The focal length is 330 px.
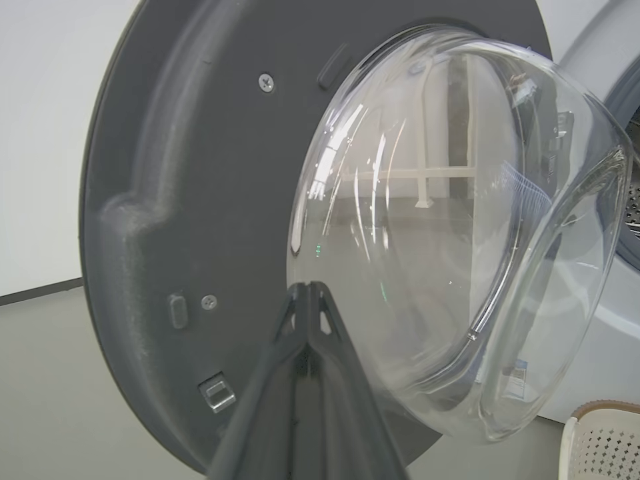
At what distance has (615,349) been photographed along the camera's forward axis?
0.431 meters

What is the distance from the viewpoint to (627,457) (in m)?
0.431

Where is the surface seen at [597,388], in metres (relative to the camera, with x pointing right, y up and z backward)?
(0.404, -0.217, -0.469)

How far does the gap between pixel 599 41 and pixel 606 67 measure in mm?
28

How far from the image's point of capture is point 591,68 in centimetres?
32.8

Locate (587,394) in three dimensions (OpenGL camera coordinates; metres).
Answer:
(0.400, -0.231, -0.482)

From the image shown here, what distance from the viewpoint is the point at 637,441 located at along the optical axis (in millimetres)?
424

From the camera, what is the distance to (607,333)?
0.428 meters

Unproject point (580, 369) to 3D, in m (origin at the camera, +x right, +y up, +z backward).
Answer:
(0.379, -0.189, -0.471)

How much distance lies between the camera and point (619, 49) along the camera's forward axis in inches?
12.15

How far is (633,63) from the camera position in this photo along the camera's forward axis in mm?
308

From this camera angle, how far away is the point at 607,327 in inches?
16.77

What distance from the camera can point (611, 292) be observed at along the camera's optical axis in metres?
0.414
